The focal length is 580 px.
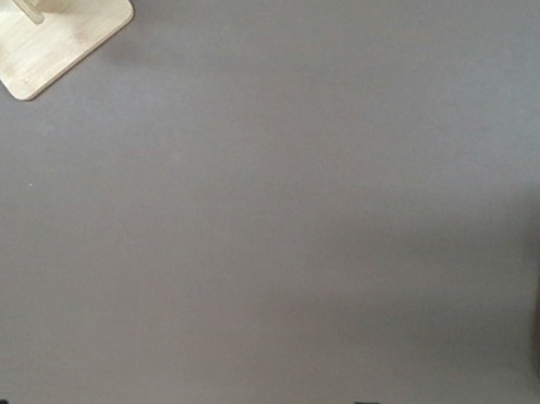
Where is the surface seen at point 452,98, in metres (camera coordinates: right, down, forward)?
(0.191, -0.109, 0.633)

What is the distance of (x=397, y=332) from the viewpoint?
0.65m

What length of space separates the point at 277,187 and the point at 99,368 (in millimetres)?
288

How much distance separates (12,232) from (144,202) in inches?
6.03

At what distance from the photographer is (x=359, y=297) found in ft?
2.12

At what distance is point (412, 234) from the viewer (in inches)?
25.33

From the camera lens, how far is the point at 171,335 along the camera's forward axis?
641 mm

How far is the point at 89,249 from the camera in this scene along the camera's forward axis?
2.065 feet

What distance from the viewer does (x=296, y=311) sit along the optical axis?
64.5 cm

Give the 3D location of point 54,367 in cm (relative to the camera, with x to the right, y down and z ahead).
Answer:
(-24.6, 18.9, 63.8)

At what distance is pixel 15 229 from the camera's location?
0.62 m

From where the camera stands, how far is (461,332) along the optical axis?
655 mm

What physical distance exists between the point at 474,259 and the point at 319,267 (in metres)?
0.17

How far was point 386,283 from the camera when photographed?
647 mm

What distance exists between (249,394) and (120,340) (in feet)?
0.52

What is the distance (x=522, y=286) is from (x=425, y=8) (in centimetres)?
31.6

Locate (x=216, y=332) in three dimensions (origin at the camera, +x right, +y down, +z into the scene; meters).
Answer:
(-0.061, 0.147, 0.643)

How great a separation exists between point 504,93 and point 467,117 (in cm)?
4.5
